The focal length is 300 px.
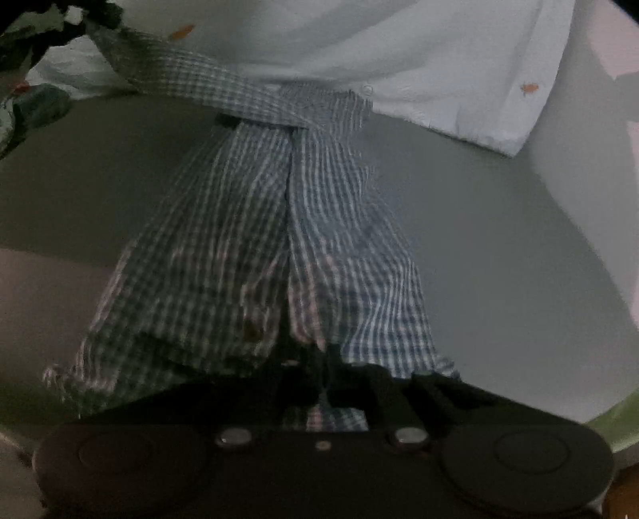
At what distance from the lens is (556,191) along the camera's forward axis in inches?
23.41

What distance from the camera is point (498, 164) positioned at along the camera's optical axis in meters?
0.679

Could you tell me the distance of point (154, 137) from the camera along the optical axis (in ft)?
1.410

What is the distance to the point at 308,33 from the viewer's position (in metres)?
0.445

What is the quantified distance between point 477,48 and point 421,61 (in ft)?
0.486

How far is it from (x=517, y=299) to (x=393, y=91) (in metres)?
0.532

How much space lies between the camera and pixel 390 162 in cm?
50.5

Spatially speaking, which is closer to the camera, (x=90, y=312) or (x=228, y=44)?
(x=90, y=312)

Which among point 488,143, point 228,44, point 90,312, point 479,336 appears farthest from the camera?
point 488,143

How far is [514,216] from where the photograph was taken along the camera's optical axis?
0.515 meters

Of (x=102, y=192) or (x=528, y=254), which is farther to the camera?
(x=528, y=254)

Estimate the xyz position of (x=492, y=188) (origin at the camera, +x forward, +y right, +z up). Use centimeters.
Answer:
(56.5, 37.1, 19.9)

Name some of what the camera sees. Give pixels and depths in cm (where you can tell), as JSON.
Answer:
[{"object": "tabletop", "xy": [499, 248], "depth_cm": 42.9}, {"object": "pale shirt", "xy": [360, 48], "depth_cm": 48.9}, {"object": "checked garment", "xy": [280, 240]}]

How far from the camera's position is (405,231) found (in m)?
0.394

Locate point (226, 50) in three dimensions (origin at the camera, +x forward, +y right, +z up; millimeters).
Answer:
(448, -204, 464)

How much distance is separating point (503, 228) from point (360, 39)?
0.480 meters

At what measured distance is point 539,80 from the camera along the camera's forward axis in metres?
0.481

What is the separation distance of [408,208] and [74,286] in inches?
18.02
